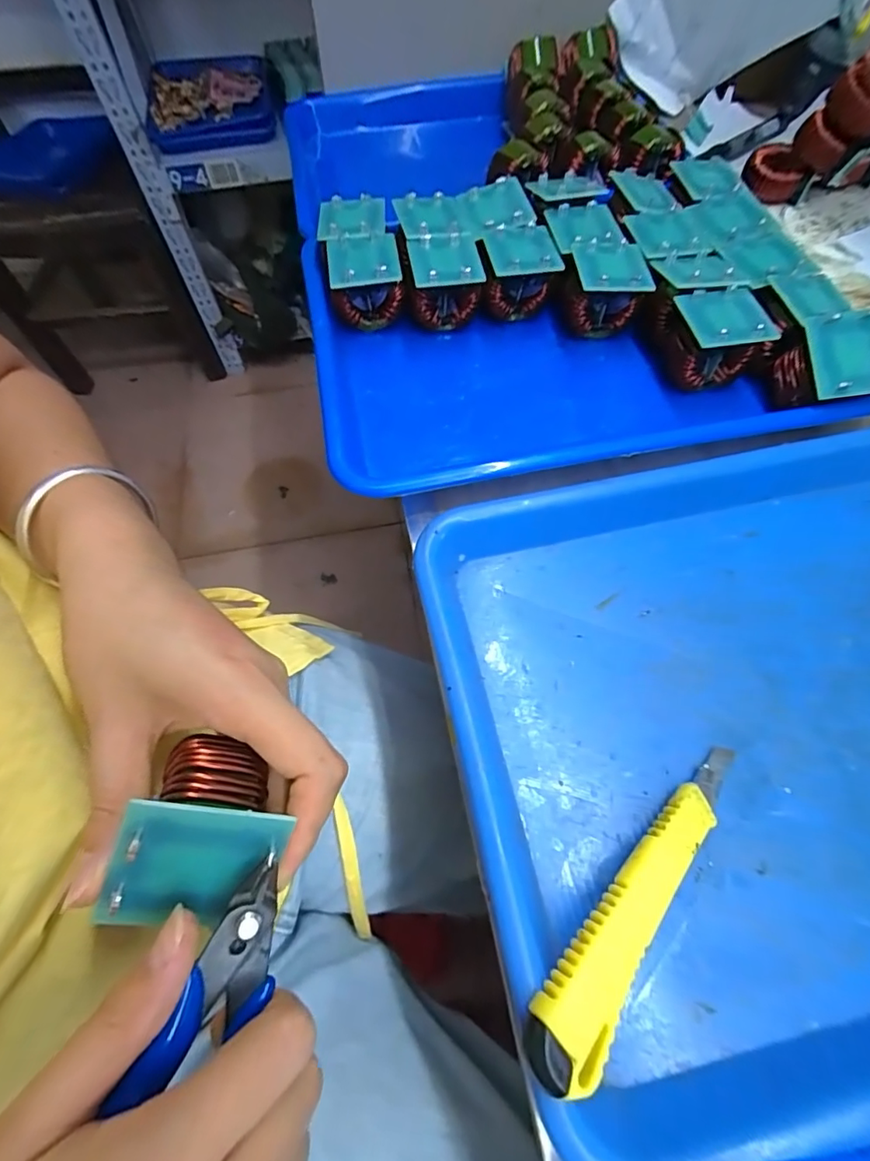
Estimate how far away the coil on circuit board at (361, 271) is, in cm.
34.5
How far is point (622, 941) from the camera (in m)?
0.180
